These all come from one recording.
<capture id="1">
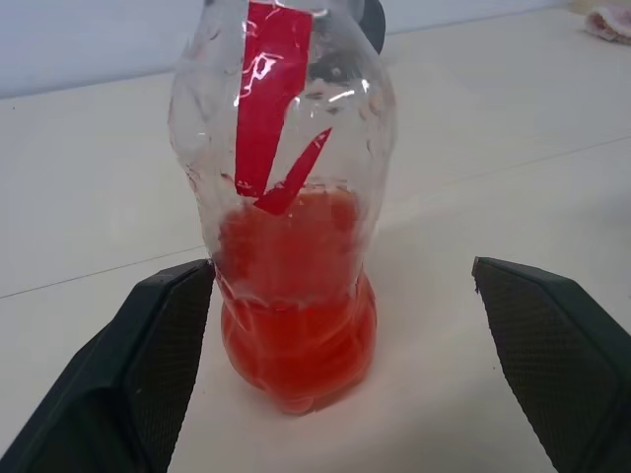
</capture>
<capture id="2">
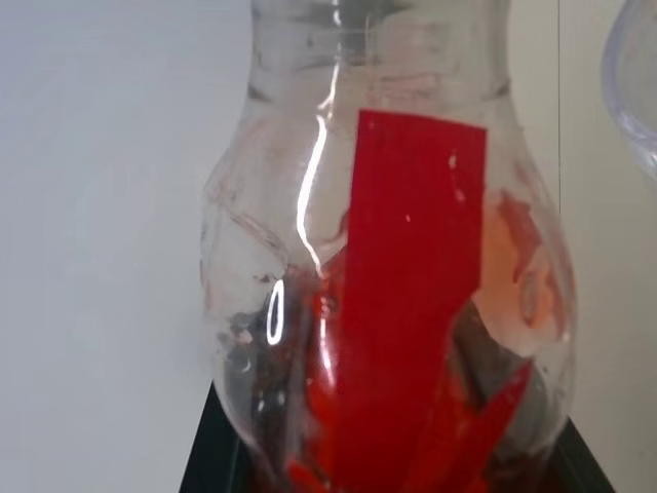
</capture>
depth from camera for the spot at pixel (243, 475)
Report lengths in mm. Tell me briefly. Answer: Around 59 millimeters.
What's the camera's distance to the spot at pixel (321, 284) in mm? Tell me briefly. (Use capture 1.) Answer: Maybe 103 millimeters.
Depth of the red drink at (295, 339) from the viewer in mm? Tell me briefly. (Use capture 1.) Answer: Close to 114 millimeters.
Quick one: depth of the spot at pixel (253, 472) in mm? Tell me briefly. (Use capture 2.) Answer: It's roughly 60 millimeters from the lens.
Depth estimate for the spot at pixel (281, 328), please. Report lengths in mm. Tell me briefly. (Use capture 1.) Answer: Approximately 110 millimeters.
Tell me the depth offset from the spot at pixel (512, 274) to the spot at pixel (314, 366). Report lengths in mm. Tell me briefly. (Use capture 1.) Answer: Depth difference is 37 millimeters.
